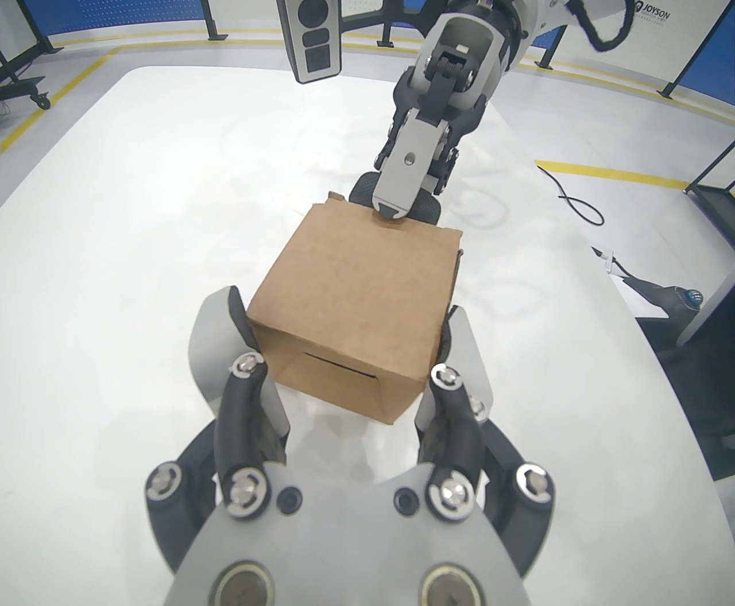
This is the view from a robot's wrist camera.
Give the pixel coordinates of a carton.
=> column 361, row 281
how far away is point column 592, row 481 from the camera in this shot
(Unit: cm) Reply in plain English.
=> 16.2 cm from the camera.
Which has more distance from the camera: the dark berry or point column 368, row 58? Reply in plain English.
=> The camera can't see the dark berry from here.
